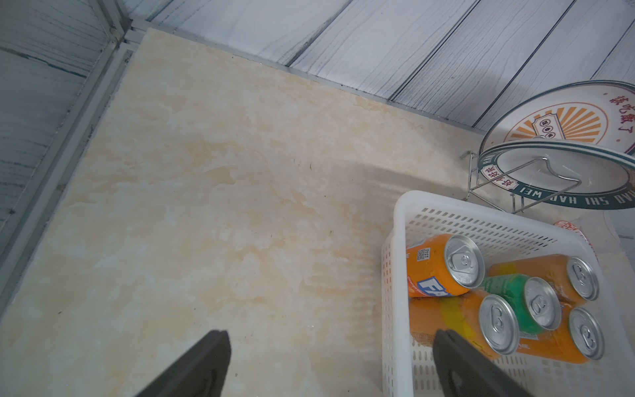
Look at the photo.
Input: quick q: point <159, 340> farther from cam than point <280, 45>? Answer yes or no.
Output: no
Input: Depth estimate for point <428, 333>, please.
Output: 26.8 centimeters
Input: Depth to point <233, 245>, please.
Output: 28.3 centimeters
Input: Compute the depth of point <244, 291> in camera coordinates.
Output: 27.0 centimeters
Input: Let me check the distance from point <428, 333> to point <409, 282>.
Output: 6.2 centimeters
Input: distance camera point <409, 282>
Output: 27.0 centimeters
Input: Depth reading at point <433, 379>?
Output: 29.9 centimeters
